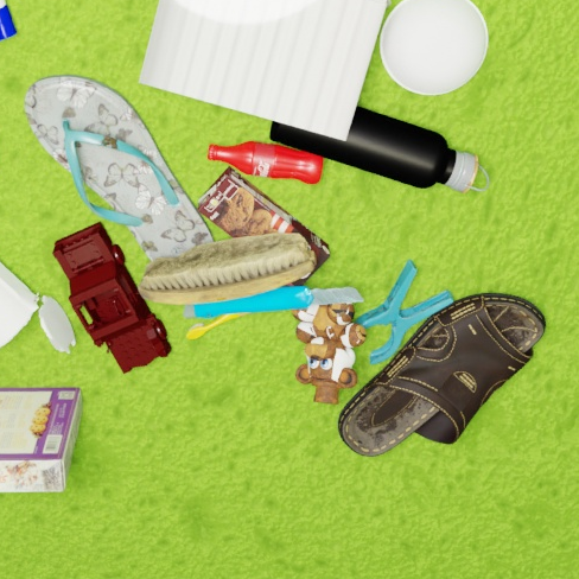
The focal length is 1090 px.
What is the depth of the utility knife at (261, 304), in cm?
117.0
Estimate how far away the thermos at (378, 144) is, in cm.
111.4
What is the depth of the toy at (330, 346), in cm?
118.1
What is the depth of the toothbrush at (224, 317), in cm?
120.1
